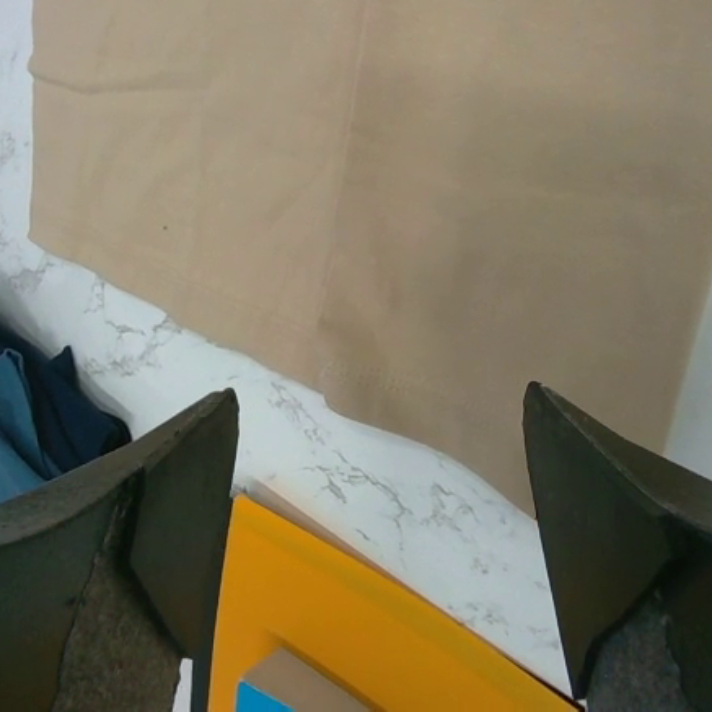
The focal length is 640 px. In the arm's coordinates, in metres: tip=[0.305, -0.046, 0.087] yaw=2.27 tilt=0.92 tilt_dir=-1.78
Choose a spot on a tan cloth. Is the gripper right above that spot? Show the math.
Tan cloth: pixel (426, 167)
Going straight down, the gripper lands at: (525, 345)
Error right in the image ≈ -0.038 m
Error up in the image ≈ 0.057 m
Image right, in the arm's axes = (cos(yaw), sin(yaw)) = (cos(2.27), sin(2.27)) = (-0.644, 0.765)
Image up, in the arm's axes = (-sin(yaw), cos(yaw)) = (-0.765, -0.644)
Move = error right · image right + error up · image up = -0.038 · (-0.644, 0.765) + 0.057 · (-0.765, -0.644) = (-0.019, -0.066) m
New position = tip + move = (0.305, -0.046) + (-0.019, -0.066) = (0.286, -0.112) m
Distance to move = √((-0.019)² + (-0.066)²) = 0.069 m
Lined up (within 0.02 m)? 0.069 ≥ 0.02, so no
